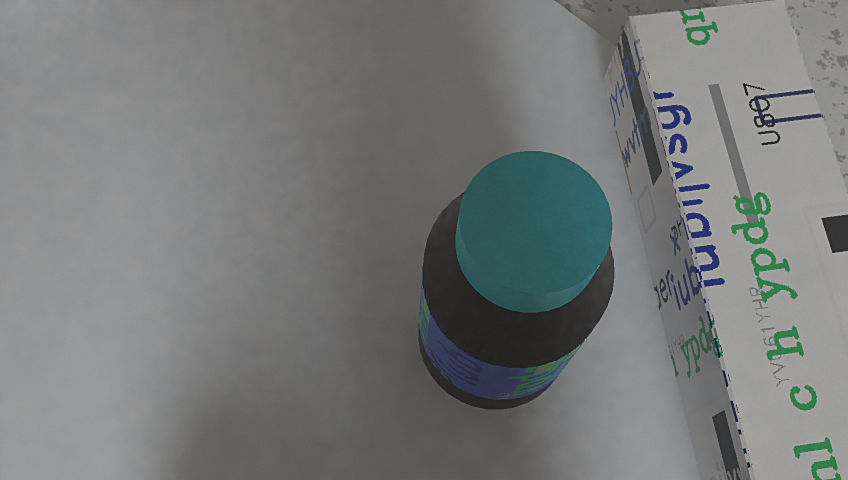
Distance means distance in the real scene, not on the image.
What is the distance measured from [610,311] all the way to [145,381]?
0.132 metres

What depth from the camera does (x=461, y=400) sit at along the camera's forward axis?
0.833 feet

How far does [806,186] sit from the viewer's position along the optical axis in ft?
0.790

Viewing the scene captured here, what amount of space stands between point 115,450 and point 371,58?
0.455ft

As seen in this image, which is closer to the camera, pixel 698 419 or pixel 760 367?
pixel 760 367

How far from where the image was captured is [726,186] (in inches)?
9.46

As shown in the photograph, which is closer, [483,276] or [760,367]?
[483,276]

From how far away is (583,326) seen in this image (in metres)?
0.198

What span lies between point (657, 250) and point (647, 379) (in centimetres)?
3.6

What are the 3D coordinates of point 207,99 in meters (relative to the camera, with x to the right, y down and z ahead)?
(-0.067, -0.043, 0.287)

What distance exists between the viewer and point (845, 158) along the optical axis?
288mm

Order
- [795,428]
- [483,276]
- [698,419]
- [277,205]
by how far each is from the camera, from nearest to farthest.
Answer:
[483,276], [795,428], [698,419], [277,205]

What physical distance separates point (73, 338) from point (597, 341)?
0.147m

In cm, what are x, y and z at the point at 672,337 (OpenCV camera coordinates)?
(6.9, 2.7, 25.7)

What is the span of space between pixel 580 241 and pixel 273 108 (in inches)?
5.41

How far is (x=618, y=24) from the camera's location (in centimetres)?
30.3

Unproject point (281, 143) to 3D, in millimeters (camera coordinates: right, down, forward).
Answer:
(-43, -29, 282)

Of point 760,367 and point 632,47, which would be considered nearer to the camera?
point 760,367

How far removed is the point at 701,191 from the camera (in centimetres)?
24.0

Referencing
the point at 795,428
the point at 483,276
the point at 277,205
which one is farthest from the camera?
the point at 277,205

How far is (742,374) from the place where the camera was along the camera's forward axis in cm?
22.3

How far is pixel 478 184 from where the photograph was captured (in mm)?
183

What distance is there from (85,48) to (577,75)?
15.5 cm
